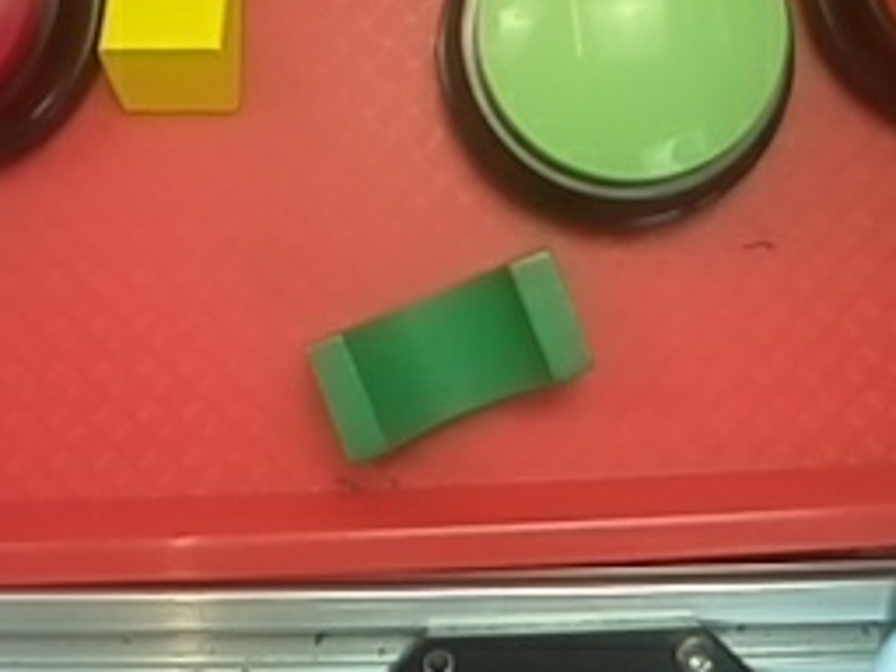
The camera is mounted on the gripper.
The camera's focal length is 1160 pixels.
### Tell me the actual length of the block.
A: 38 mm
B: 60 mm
B: 60 mm

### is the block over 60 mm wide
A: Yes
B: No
B: No

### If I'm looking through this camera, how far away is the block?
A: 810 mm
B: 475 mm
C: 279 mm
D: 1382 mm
C: 279 mm

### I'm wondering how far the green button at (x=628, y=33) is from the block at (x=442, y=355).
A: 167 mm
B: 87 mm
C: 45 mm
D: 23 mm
B: 87 mm

